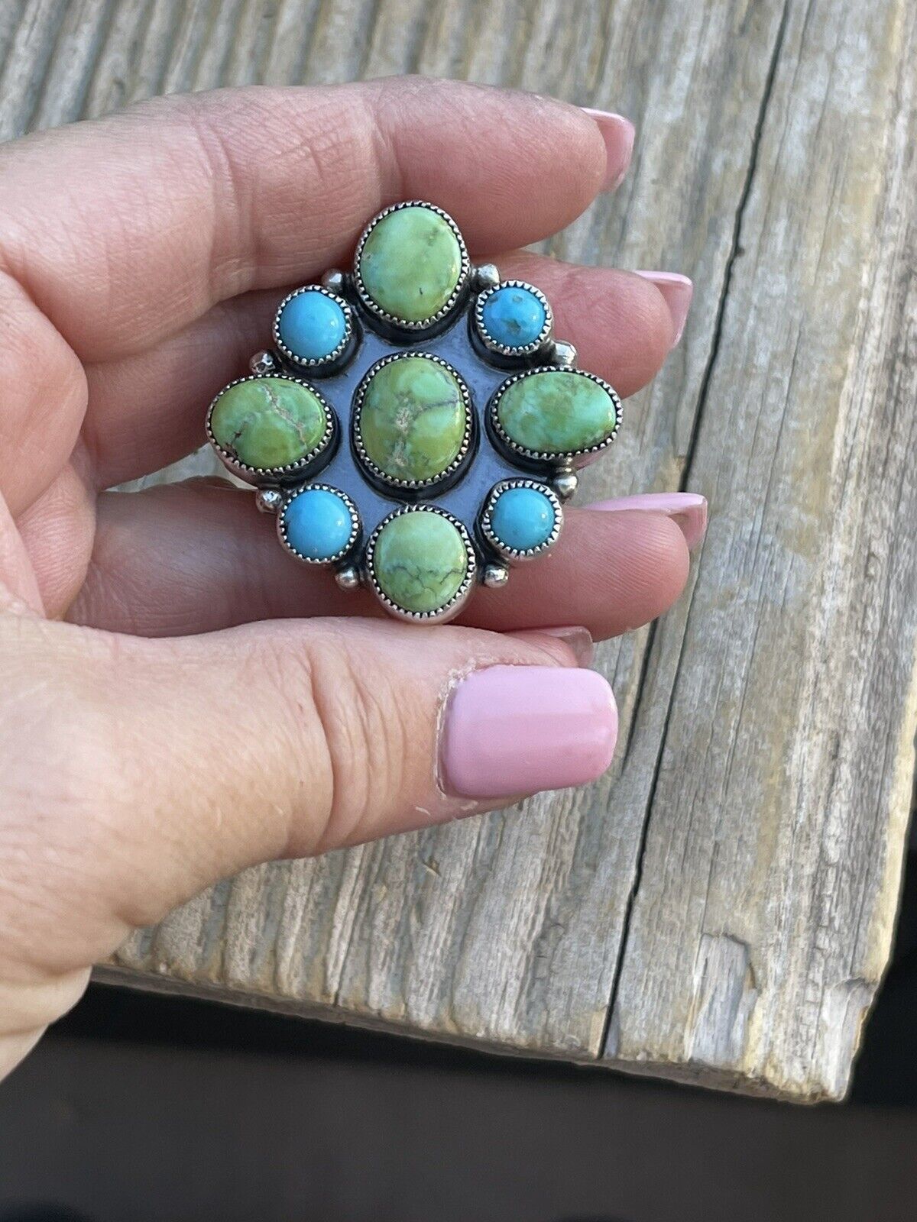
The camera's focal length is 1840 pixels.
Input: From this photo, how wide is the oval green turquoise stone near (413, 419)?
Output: Something like 1.0 cm.
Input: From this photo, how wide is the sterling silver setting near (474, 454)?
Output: Something like 3.4 cm.
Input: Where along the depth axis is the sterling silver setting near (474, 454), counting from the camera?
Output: 18.0 cm, roughly.
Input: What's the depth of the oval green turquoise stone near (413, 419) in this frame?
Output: 17.5 cm or so.
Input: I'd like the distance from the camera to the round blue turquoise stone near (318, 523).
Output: The depth is 17.6 cm.
